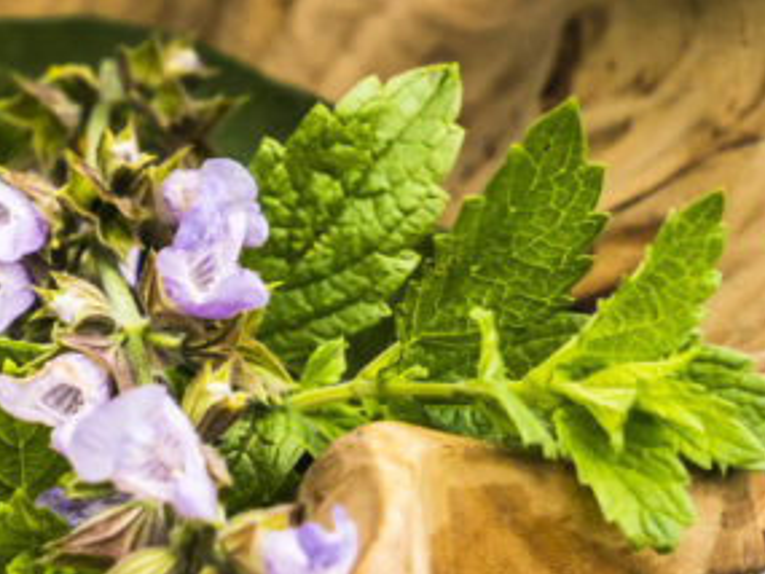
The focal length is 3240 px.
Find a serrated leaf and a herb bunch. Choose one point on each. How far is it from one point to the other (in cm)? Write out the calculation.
Serrated leaf: at (352, 205), depth ≈ 36.9 cm
Herb bunch: at (55, 307), depth ≈ 35.3 cm
Offset across the image ≈ 3.5 cm
Depth offset = 36.9 - 35.3 = 1.6 cm
Straight-line distance = √(offset across the image² + depth offset²) = √(3.5² + 1.6²) = 3.8 cm
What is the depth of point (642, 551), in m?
0.34
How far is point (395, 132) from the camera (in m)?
0.37
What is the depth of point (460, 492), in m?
0.34
